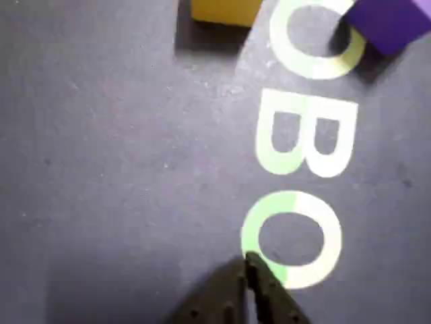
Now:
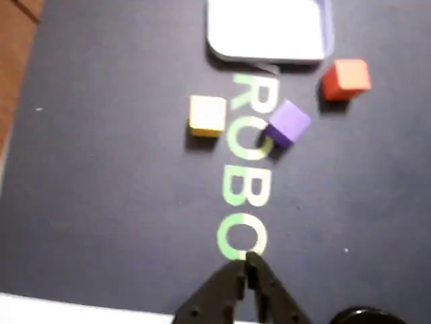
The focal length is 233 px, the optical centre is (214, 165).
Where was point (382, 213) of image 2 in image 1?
out of view
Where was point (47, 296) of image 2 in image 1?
out of view
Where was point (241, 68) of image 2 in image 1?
out of view
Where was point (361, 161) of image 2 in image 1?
out of view
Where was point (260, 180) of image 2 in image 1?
[334, 123]
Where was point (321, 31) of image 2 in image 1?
out of view
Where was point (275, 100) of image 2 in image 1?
out of view
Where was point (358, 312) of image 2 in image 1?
out of view
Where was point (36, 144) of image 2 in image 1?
out of view
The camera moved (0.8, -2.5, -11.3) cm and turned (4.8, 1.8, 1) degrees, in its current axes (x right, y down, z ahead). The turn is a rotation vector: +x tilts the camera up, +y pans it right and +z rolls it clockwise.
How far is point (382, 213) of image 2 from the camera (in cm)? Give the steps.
In image 1: out of view, so can't triangulate
Estimated depth ≈ 23.7 cm
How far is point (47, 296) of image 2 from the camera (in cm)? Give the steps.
In image 1: out of view, so can't triangulate
Estimated depth ≈ 20.2 cm
